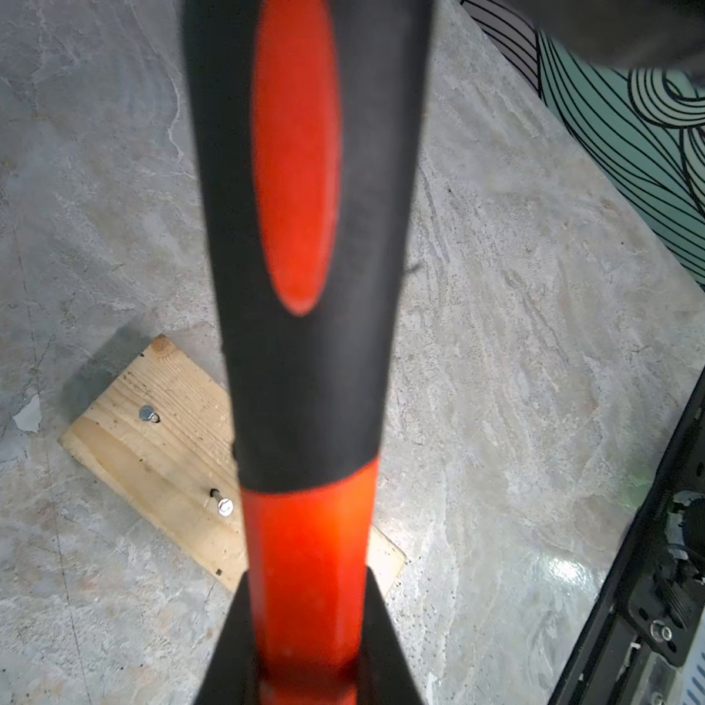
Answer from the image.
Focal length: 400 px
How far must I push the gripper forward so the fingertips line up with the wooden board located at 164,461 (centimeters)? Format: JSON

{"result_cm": 11.2}

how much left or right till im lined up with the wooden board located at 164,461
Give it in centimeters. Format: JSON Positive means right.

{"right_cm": -8.0}

